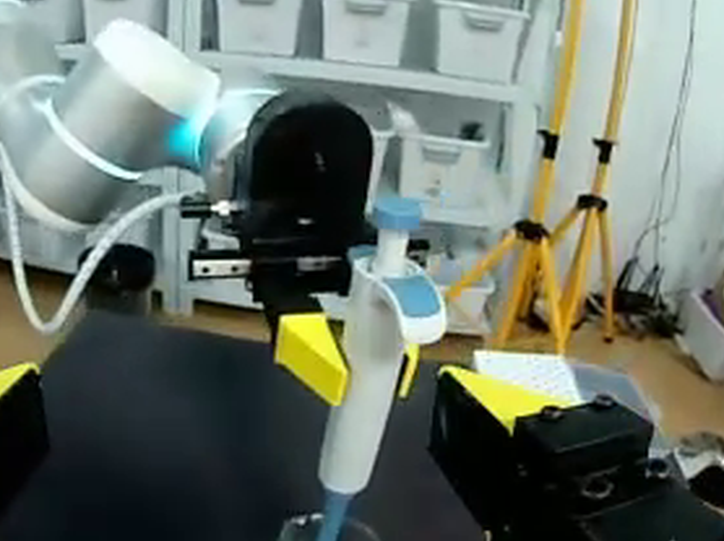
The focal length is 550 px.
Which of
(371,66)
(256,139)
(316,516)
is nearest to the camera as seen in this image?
(256,139)

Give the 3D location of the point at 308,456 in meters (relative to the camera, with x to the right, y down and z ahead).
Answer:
(-0.042, 0.172, 0.485)

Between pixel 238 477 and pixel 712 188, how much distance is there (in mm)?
2619

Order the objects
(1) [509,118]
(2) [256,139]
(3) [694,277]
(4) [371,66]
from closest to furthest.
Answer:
(2) [256,139], (4) [371,66], (1) [509,118], (3) [694,277]

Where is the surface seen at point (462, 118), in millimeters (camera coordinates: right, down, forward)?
(398, -566, 2032)

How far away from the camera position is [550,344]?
2.074 metres

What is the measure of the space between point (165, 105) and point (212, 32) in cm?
144.0

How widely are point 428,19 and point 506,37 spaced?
11.54 inches

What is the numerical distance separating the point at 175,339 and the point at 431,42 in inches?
56.34

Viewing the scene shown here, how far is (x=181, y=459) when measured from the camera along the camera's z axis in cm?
45.0

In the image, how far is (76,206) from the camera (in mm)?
382

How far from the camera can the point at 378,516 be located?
0.433 metres

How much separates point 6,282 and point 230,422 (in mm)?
1884

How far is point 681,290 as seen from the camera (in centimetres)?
245.8

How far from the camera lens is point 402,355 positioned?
0.731 feet

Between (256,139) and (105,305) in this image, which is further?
(105,305)

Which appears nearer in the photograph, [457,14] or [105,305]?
[457,14]

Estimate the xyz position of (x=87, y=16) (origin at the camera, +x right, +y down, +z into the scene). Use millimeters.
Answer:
(-878, -821, 1486)

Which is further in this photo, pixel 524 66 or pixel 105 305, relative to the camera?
pixel 524 66

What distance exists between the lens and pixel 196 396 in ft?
1.733

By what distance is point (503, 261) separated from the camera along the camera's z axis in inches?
75.60

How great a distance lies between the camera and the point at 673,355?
2.148m

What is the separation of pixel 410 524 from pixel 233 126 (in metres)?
0.351
